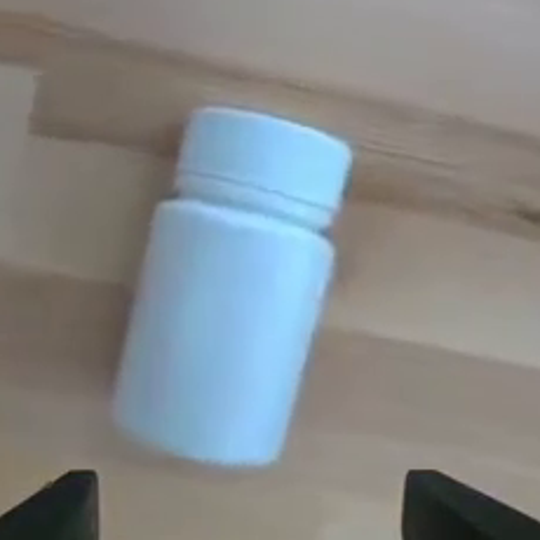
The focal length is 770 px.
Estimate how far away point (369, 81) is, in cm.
19.1
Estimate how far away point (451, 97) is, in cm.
19.7
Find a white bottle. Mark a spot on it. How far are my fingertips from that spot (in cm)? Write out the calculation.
Where the fingertips would meet: at (272, 510), depth ≈ 10.9 cm
White bottle: at (235, 278), depth ≈ 16.6 cm
Forward = object depth − fingertip depth = 16.6 − 10.9 = 5.7 cm
Right of the fingertips ≈ -0.2 cm
Down from the fingertips ≈ -4.1 cm
Distance = √(forward² + right² + down²) = √(5.7² + (-0.2)² + (-4.1)²) = 7.0 cm
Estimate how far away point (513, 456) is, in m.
0.227
